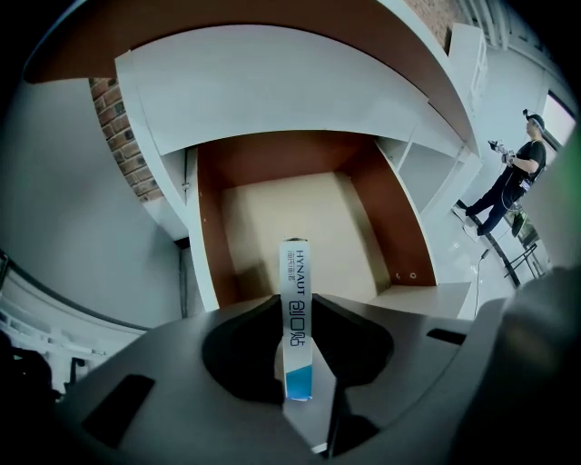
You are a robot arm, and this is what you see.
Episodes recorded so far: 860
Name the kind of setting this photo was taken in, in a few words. An indoor room with white furniture
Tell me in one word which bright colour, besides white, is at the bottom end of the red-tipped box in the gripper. Blue
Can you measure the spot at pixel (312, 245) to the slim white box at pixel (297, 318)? 13.8 cm
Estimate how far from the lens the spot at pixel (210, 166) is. 16.2 cm
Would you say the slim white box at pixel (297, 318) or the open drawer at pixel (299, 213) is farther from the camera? The open drawer
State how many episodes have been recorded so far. So far, 860 episodes have been recorded.
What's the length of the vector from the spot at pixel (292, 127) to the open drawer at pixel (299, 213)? 14.6 cm
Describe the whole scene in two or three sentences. A gripper with black fingers holds a slim box with printed lettering over an open, empty-looking drawer in a white piece of furniture. To the right, a person in dark clothes and a cap stands in the background. Part of a brick wall shows on the left.
